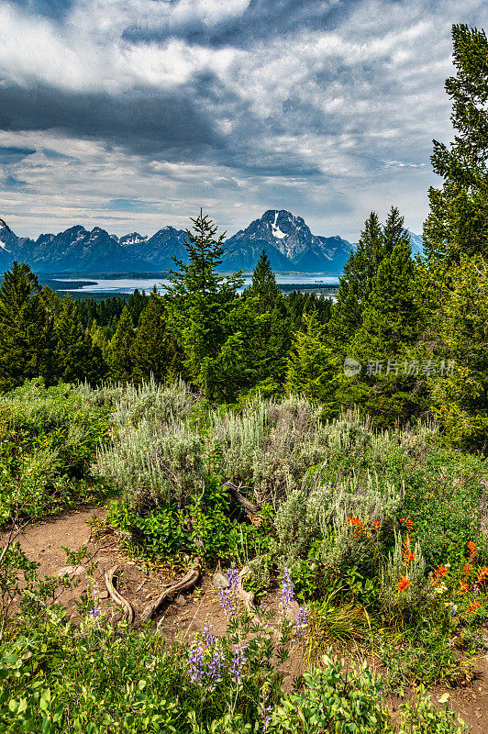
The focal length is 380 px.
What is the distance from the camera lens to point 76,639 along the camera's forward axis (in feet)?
7.73

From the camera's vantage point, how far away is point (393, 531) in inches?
178

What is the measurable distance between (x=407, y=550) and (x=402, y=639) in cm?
75

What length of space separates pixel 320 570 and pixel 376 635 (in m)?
0.69

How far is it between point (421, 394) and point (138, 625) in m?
15.3

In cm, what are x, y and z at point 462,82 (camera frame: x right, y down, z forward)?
(675, -879, 1177)

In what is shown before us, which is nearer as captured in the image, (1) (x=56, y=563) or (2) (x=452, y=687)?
(2) (x=452, y=687)

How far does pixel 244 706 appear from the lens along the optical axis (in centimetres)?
234

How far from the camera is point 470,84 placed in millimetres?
11688

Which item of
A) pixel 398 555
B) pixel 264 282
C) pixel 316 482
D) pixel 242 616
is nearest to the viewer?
pixel 242 616

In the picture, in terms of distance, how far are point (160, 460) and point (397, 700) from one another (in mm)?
3101

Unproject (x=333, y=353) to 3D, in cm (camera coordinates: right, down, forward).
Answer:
(515, -77, 2195)

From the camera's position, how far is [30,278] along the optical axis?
30.1 m

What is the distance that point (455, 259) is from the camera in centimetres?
1228

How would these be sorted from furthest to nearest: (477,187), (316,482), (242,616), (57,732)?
(477,187)
(316,482)
(242,616)
(57,732)

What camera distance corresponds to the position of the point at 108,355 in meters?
46.4

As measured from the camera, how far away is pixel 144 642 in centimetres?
234

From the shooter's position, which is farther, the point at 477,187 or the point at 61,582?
the point at 477,187

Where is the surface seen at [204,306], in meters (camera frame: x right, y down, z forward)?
(-1.45, -2.18, 13.87)

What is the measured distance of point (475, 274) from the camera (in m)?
9.91

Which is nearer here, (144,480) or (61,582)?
(61,582)

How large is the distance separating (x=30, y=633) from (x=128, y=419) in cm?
405

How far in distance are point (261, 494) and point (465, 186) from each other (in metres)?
12.3
